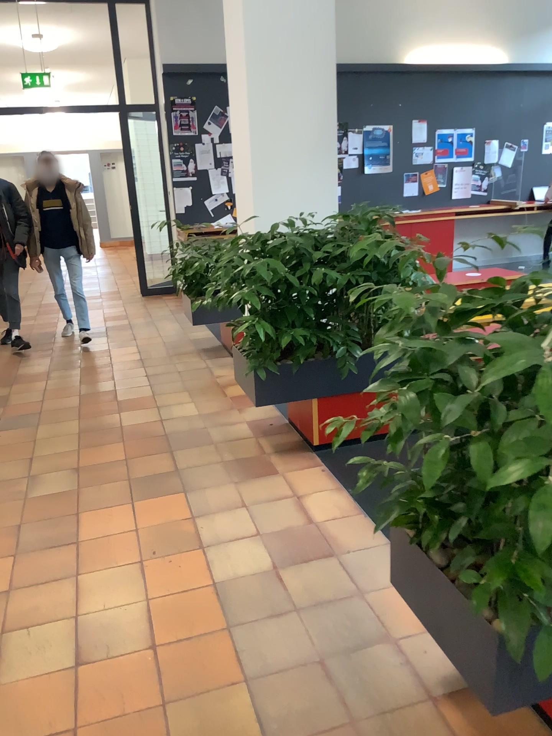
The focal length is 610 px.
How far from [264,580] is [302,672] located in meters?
0.48

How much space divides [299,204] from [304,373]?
4.27ft

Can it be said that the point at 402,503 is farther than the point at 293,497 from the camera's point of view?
No

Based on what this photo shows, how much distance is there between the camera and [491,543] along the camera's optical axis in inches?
53.3

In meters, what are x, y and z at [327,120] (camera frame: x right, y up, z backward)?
(0.34, 1.54, -3.93)

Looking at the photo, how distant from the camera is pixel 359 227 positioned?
330 centimetres

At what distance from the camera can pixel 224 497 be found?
116 inches

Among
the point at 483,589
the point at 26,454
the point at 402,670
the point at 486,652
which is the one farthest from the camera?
the point at 26,454

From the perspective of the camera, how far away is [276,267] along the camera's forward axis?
10.0ft

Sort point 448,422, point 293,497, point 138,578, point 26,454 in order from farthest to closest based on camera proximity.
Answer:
point 26,454 > point 293,497 > point 138,578 > point 448,422

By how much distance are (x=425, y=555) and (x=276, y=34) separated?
3274 mm

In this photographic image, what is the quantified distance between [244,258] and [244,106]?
119cm

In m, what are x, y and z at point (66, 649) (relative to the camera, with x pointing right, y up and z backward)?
(-0.69, -0.96, -2.03)

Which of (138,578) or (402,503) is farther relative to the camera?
(138,578)

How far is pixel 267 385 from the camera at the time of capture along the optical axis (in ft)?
10.9

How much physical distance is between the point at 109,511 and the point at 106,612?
72 cm

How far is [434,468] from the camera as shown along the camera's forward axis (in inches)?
43.8

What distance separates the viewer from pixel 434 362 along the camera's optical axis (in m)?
1.31

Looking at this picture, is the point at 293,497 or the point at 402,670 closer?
the point at 402,670

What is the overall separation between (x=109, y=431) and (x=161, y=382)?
0.87 m

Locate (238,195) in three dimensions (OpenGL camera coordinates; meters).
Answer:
(-0.24, 1.07, -3.98)

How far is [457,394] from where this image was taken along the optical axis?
134 cm

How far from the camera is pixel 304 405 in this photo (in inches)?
133
